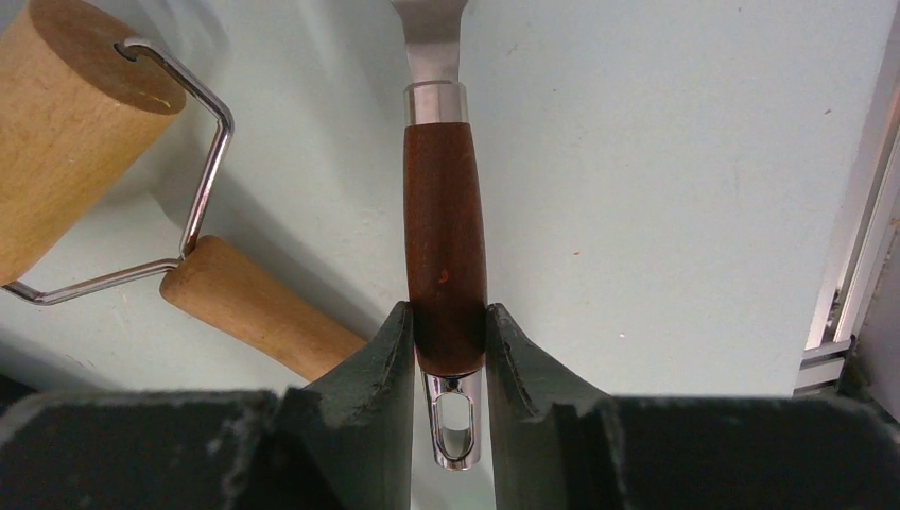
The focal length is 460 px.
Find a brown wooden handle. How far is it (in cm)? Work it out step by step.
Pixel: (442, 201)
Endpoints: (438, 123), (452, 376)
Size in pixels = √((452 − 438)² + (376 − 123)²) = 253 px
True size ≈ 7.3 cm
Distance = focal length × true size / size in pixels = 460 × 7.3 / 253 = 13.3 cm
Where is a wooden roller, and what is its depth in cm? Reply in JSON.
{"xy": [91, 103], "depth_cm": 11.6}
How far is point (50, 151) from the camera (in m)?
0.121
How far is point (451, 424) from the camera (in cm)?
14.8
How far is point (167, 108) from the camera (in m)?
0.131
